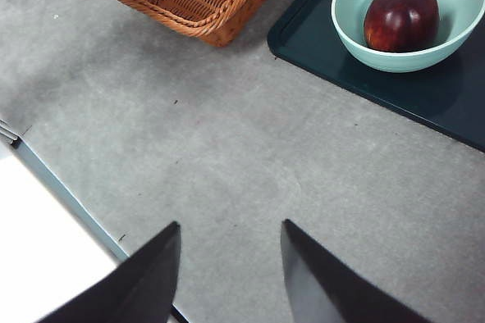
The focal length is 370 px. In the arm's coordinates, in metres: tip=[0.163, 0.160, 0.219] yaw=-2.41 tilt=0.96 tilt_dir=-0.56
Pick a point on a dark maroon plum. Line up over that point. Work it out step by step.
Dark maroon plum: pixel (402, 17)
Spot straight below the gripper: (322, 309)
Error right in the picture: about 0.099 m
Error up in the picture: about 0.209 m
Picture right, in the arm's axes = (cos(yaw), sin(yaw)) = (cos(-2.41), sin(-2.41)) = (-0.744, -0.668)
Picture up, in the arm's axes = (-sin(yaw), cos(yaw)) = (0.668, -0.744)
Move = error right * picture right + error up * picture up = 0.099 * (-0.744, -0.668) + 0.209 * (0.668, -0.744) = (0.066, -0.222) m
New position = tip + move = (0.163, 0.160) + (0.066, -0.222) = (0.229, -0.062) m
Length of the move = sqrt(0.066^2 + (-0.222)^2) = 0.232 m
Already lined up (within 0.02 m)? 0.232 >= 0.02, so no
